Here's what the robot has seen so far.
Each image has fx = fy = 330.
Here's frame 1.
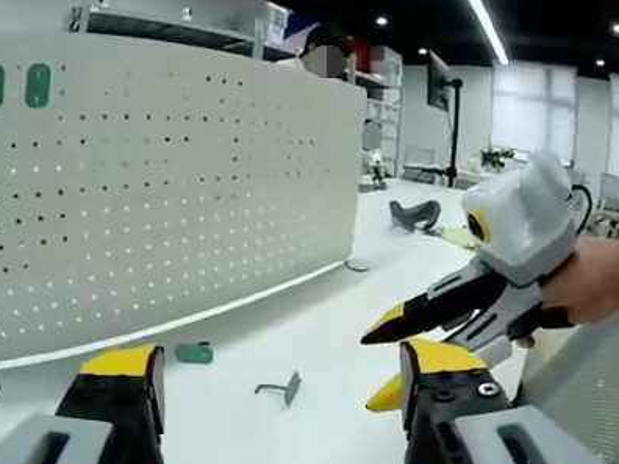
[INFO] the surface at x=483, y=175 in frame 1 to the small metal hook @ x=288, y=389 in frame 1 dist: 361 cm
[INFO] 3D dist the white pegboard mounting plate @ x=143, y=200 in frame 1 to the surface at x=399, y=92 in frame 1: 521 cm
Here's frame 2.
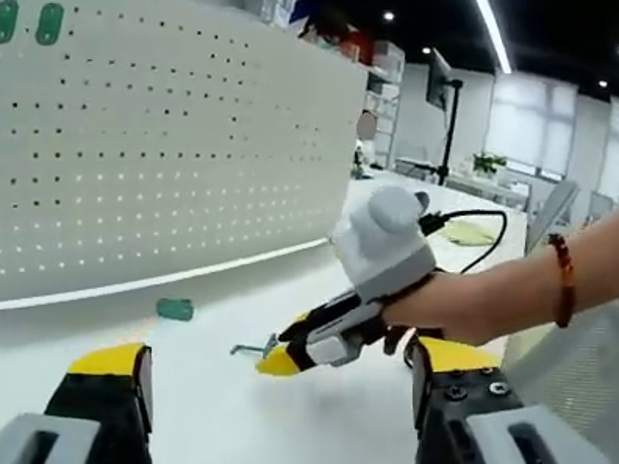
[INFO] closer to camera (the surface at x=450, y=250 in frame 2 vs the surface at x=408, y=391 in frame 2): the surface at x=408, y=391 in frame 2
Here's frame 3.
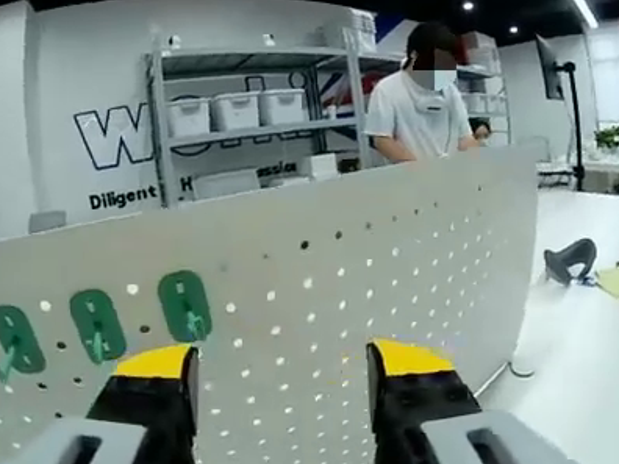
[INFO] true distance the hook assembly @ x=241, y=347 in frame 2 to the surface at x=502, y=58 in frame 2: 540 cm
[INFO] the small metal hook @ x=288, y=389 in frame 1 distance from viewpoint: 32 cm
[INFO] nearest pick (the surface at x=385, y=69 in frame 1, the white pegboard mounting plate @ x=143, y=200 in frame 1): the white pegboard mounting plate @ x=143, y=200 in frame 1
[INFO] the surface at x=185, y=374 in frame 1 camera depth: 34 cm
